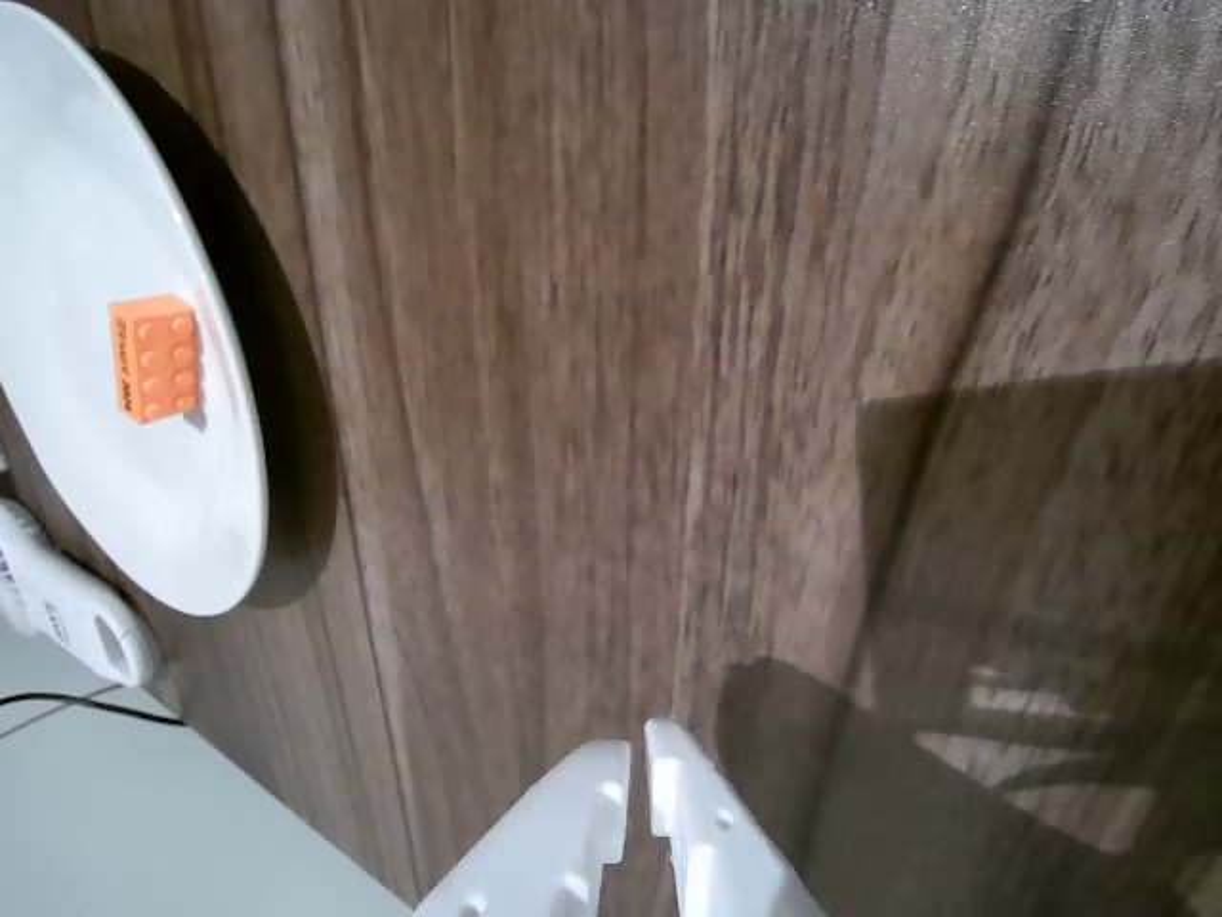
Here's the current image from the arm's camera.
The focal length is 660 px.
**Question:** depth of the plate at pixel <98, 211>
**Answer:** The depth is 21.6 centimetres.

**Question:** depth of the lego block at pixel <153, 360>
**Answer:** The depth is 19.2 centimetres.

